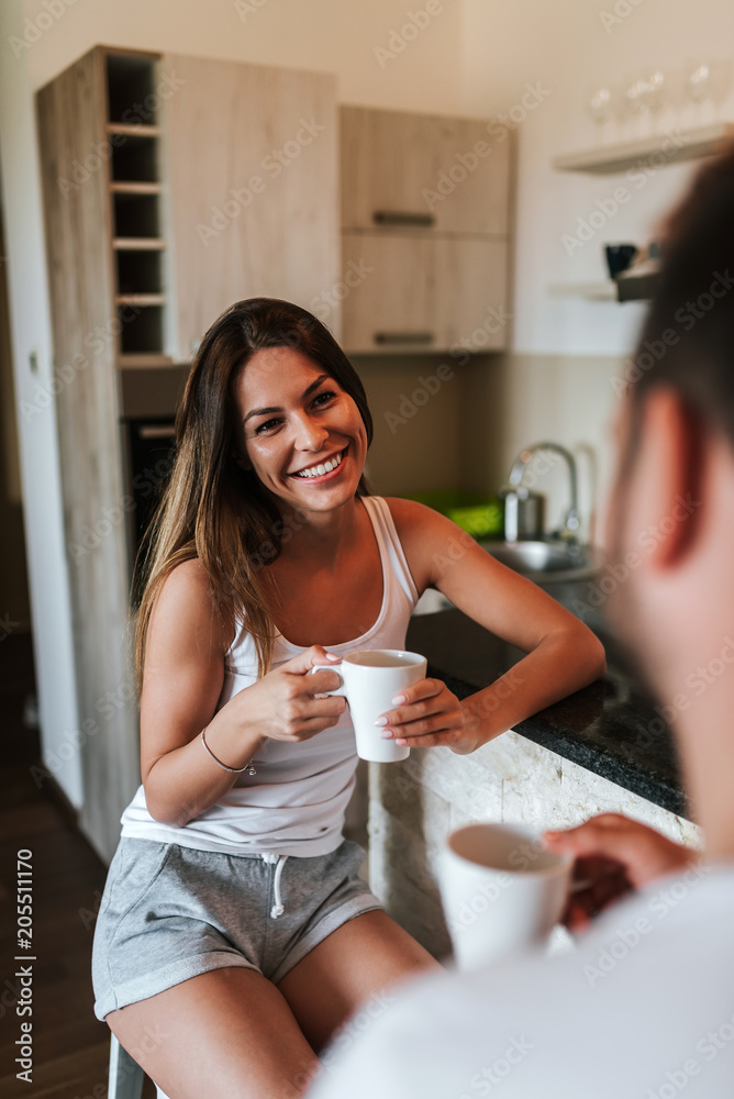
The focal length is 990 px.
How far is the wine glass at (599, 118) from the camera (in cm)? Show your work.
Edge pixels: (604, 86), (598, 143)
Real size ≈ 15.7 cm
Size in the image = √((604 - 598)² + (143 - 86)²) = 57 px
Distance = focal length × real size / size in the image = 990 × 15.7 / 57 = 272.7 cm
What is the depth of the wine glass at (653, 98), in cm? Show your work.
Edge pixels: (649, 73), (655, 131)
Real size ≈ 15.0 cm
Size in the image = √((655 - 649)² + (131 - 73)²) = 58 px
Distance = focal length × real size / size in the image = 990 × 15.0 / 58 = 256.0 cm
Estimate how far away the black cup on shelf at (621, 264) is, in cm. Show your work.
Edge pixels: (614, 244), (614, 280)
Real size ≈ 9.3 cm
Size in the image = 280 - 244 = 36 px
Distance = focal length × real size / size in the image = 990 × 9.3 / 36 = 255.8 cm
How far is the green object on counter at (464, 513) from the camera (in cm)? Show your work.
Edge pixels: (405, 495), (503, 512)
Real size ≈ 32.8 cm
Size in the image = √((503 - 405)² + (512 - 495)²) = 99 px
Distance = focal length × real size / size in the image = 990 × 32.8 / 99 = 328.0 cm
